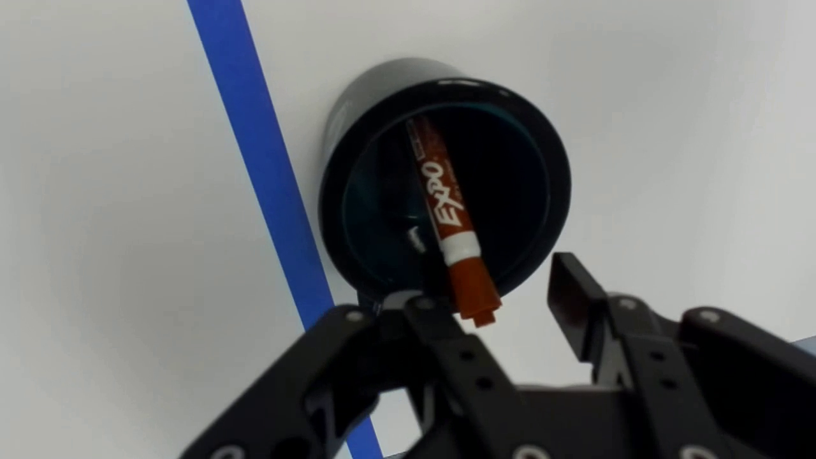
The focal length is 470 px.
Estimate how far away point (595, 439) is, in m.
0.083
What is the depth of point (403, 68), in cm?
22.4
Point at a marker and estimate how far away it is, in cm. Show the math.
Location: (443, 191)
Edges: (433, 227), (468, 214)
Span in pixels = √((468 - 433)² + (227 - 214)²) = 37 px
True span ≈ 1.6 cm
Distance from the camera = focal length × true span / span in pixels = 470 × 1.6 / 37 = 20.3 cm
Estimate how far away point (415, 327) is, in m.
0.115
